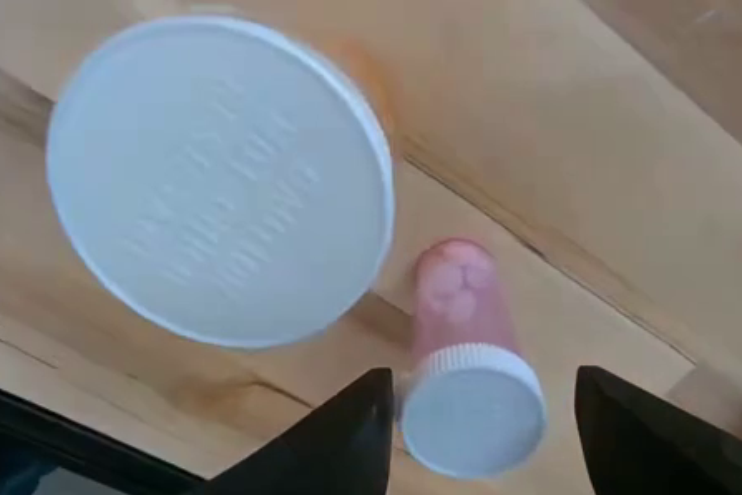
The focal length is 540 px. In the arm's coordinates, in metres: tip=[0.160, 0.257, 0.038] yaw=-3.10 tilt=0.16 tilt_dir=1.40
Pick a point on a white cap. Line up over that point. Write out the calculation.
White cap: pixel (470, 417)
Spot straight below the gripper: (493, 389)
Gap right in the picture ≈ -0.005 m
Gap up in the picture ≈ 0.003 m
Picture right, in the arm's axes = (cos(yaw), sin(yaw)) = (cos(-3.10), sin(-3.10)) = (-0.999, -0.042)
Picture up, in the arm's axes = (-sin(yaw), cos(yaw)) = (0.042, -0.999)
Move = gap right × picture right + gap up × picture up = -0.005 × (-0.999, -0.042) + 0.003 × (0.042, -0.999) = (0.005, -0.003) m
New position = tip + move = (0.160, 0.257) + (0.005, -0.003) = (0.165, 0.254) m
Length of the move = √(0.005² + (-0.003)²) = 0.006 m
Lined up before moving (within 0.02 m)? 0.006 < 0.02, so yes
